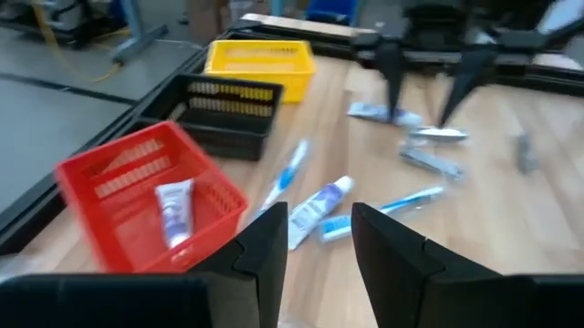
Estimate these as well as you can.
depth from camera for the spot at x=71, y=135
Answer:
166 cm
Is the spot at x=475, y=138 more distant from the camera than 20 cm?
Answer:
yes
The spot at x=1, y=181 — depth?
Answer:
139 cm
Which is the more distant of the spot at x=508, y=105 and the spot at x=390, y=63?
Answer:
the spot at x=508, y=105
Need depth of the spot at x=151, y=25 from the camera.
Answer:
269 cm
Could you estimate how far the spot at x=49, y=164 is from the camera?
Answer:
149 cm
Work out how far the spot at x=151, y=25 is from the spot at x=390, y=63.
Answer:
300 cm
